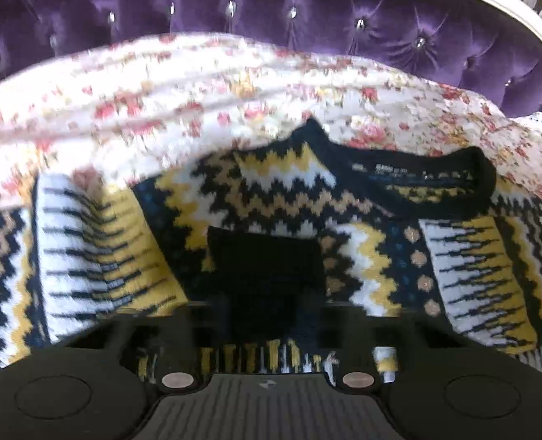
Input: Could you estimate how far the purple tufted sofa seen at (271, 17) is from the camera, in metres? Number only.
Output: 0.363
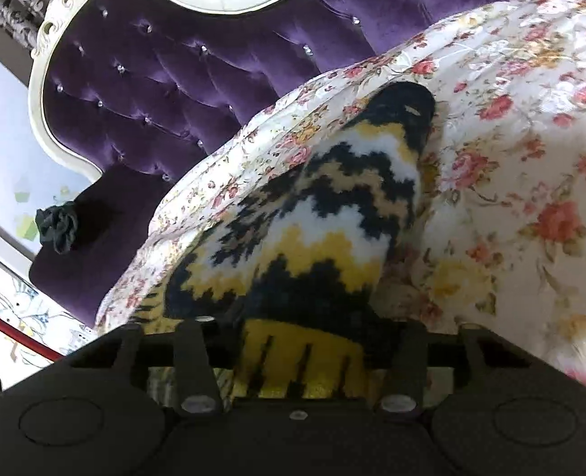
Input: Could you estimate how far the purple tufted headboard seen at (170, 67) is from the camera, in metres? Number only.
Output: 0.516
